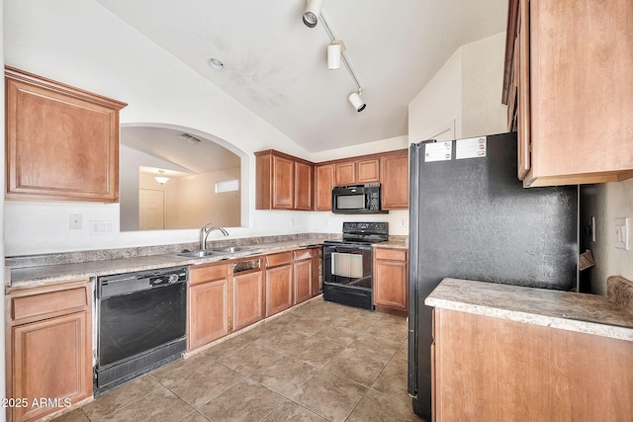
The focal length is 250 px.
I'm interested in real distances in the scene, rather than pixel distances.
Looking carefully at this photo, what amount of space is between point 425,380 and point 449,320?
2.42ft

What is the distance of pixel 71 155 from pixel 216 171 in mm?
5149

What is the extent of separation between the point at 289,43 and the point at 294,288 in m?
2.88

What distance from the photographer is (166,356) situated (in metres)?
2.14

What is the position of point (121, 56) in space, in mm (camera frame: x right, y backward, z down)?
(-1882, -2422, -1487)

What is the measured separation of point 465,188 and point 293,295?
263cm

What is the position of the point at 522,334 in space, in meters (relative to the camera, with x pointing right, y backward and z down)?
(0.77, -0.94, 0.46)

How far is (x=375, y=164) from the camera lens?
3752 mm

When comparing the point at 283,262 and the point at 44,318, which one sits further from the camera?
the point at 283,262

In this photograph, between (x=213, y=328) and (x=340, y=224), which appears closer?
(x=213, y=328)

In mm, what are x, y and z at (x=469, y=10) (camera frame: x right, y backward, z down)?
(1254, -2062, -1648)

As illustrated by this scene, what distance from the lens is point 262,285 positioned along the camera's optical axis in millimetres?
2984

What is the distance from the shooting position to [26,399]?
1.47 meters

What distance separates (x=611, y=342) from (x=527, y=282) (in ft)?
1.57

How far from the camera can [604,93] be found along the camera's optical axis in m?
0.77

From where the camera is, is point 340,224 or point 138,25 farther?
point 340,224

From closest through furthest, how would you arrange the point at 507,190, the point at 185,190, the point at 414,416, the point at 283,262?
the point at 507,190, the point at 414,416, the point at 283,262, the point at 185,190

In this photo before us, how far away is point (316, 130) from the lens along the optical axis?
4066 mm

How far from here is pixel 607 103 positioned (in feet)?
2.53

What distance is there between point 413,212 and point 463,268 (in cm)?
42

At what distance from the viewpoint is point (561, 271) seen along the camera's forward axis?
1223 mm

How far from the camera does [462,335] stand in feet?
3.44

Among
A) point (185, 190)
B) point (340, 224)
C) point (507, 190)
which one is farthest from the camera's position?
point (185, 190)
